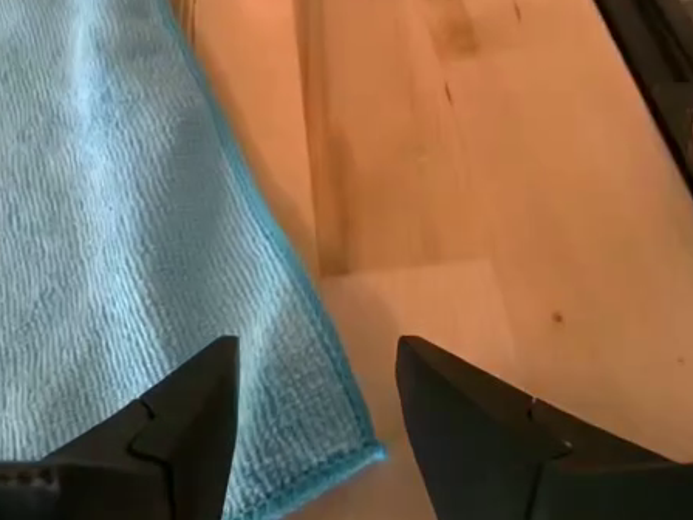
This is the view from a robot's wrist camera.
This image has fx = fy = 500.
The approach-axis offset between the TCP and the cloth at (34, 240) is 5.1 cm.
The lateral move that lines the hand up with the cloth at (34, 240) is 8.6 cm left.
